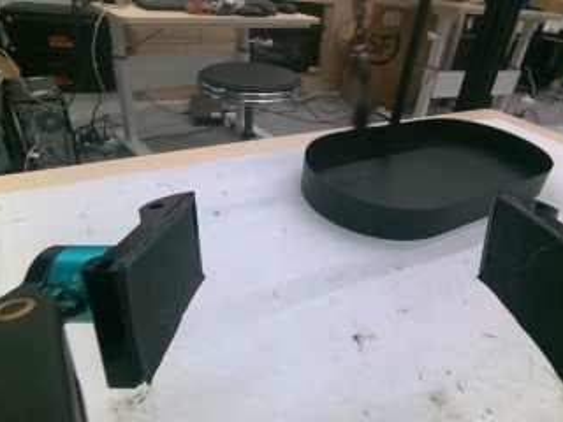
Which has the larger depth value, point 145,250 or point 7,101?
Options: point 7,101 | point 145,250
-> point 7,101
Is it point 175,27 or point 465,236 that's farther from the camera?
Options: point 465,236 | point 175,27
-> point 175,27
Please verify whether the lens is less than 10 cm from point 338,292.
Options: Yes | No
-> No
What's the camera depth reading for point 467,289?
Options: 12.6 cm | 25.8 cm | 18.0 cm | 8.8 cm
-> 25.8 cm
the camera and point 451,67 less than 90 cm apart?
Options: No | Yes
-> No
Point 451,67 to point 465,236, how far?
Options: 683.7 cm | 322.3 cm | 221.2 cm | 469.4 cm
-> 221.2 cm
Estimate the true distance between point 175,27 and point 338,292.
Options: 63.1 cm | 121.8 cm
-> 121.8 cm
